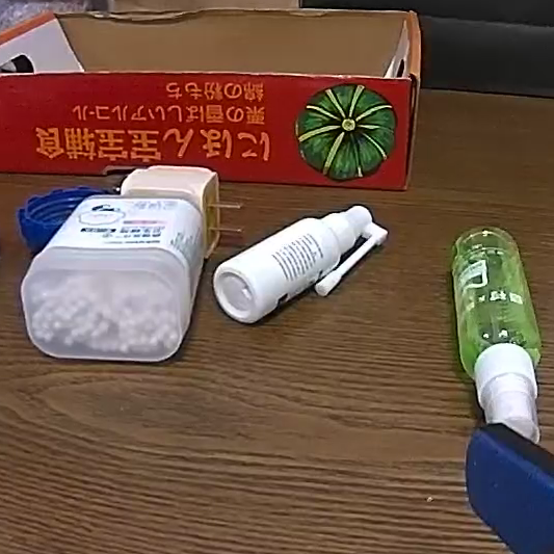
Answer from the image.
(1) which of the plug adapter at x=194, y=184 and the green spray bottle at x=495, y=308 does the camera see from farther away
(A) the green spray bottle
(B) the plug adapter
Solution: (B) the plug adapter
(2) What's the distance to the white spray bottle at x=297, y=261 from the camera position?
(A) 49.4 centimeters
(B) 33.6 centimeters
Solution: (B) 33.6 centimeters
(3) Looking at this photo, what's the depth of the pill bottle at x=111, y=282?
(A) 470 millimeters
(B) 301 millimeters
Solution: (B) 301 millimeters
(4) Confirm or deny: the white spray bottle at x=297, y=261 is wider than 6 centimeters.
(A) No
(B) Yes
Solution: (A) No
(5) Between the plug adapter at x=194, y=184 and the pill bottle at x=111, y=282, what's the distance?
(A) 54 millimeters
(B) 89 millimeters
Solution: (B) 89 millimeters
